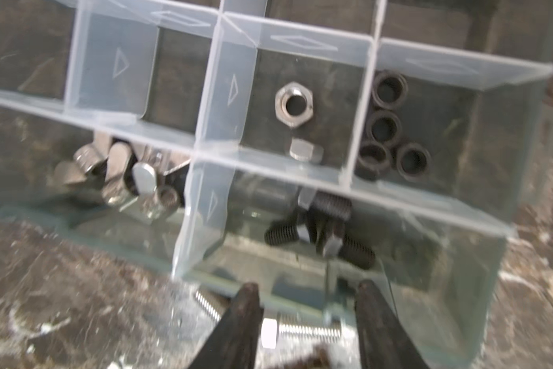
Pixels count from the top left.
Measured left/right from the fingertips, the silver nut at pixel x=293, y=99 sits 0.01 metres left.
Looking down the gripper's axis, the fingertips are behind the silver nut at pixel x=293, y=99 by 0.11 metres.
